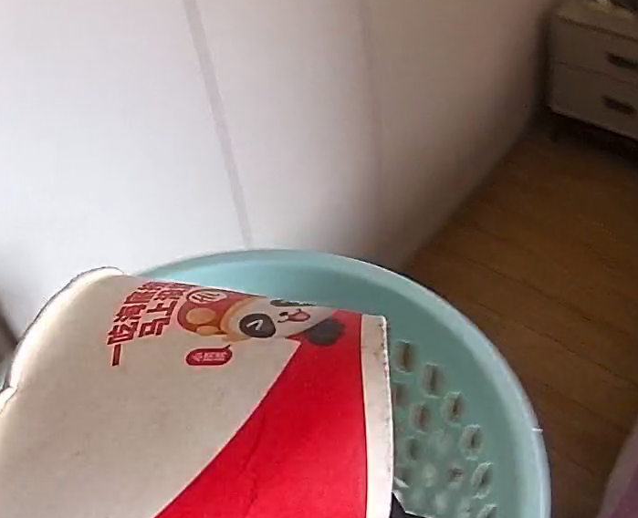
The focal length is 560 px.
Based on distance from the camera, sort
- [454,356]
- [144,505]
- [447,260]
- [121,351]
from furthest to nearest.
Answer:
1. [447,260]
2. [454,356]
3. [121,351]
4. [144,505]

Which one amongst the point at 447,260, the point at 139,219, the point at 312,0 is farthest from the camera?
the point at 447,260

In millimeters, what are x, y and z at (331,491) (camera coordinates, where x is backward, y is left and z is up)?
(-84, -3, -36)

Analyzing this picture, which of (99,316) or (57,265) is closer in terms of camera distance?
(99,316)

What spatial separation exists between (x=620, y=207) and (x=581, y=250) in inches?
10.37

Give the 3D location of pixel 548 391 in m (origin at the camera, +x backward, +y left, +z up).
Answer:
(-1.027, -0.464, -0.240)

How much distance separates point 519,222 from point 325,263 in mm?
1249

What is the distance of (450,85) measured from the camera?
1.192m

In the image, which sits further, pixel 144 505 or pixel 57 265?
pixel 57 265

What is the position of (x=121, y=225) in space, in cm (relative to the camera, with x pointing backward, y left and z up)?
(-59.7, 21.6, 3.9)

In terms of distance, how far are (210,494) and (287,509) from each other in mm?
12

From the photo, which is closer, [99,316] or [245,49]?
[99,316]

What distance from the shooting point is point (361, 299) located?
29.0 centimetres

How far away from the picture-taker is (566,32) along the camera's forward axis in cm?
153.2

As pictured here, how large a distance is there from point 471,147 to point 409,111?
0.380m

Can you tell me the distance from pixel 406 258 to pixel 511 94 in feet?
2.124

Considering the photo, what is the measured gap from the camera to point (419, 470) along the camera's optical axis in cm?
30.3

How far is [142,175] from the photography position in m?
0.603

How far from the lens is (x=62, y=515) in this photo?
0.249 ft

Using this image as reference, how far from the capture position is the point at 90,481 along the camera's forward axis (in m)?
0.080

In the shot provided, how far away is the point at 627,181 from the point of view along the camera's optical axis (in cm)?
153.7

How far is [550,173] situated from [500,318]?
638 millimetres

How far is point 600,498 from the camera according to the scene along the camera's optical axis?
2.787ft
